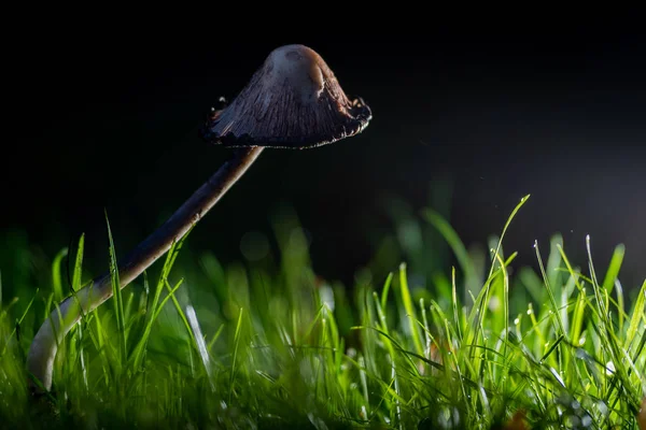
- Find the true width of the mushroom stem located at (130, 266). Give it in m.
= 0.005
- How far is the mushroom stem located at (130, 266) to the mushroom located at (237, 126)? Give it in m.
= 0.044
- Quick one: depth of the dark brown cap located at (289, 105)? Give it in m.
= 0.268
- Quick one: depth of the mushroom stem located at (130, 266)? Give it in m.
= 0.275
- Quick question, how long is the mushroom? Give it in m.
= 0.105
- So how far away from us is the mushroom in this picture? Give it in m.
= 0.269
